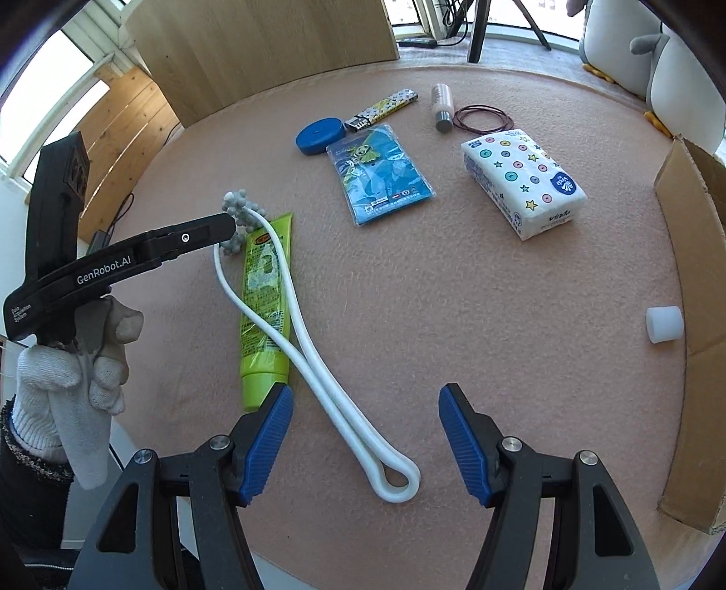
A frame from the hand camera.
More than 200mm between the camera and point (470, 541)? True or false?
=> false
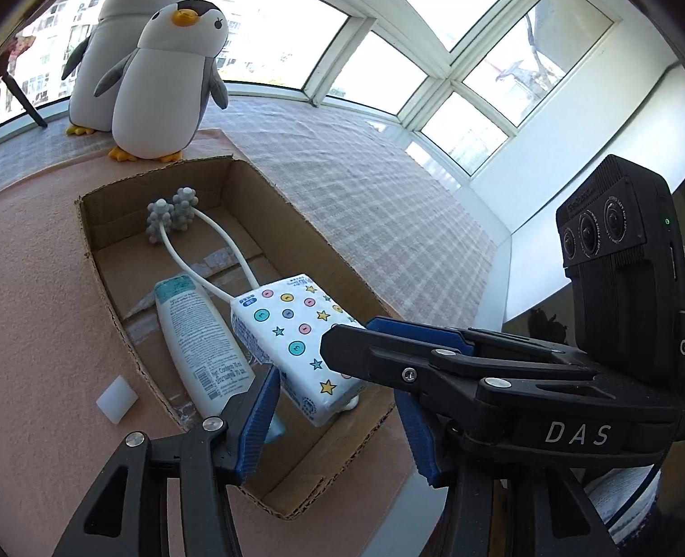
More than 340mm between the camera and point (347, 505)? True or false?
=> false
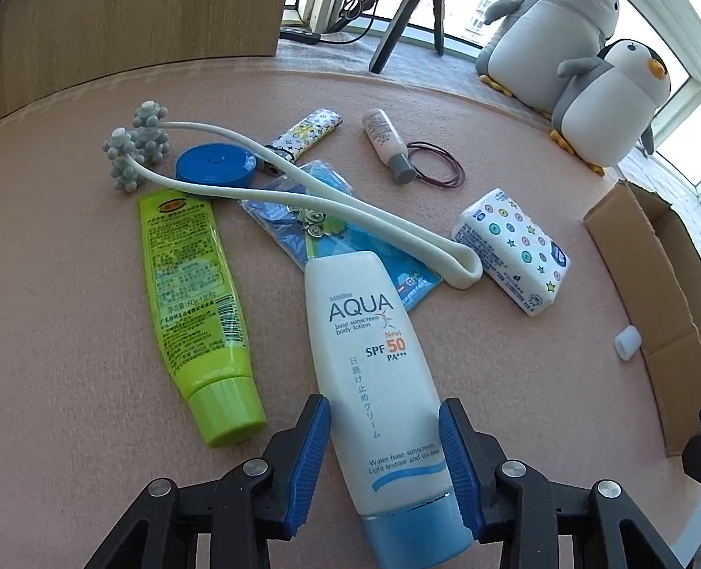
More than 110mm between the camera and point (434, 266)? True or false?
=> true
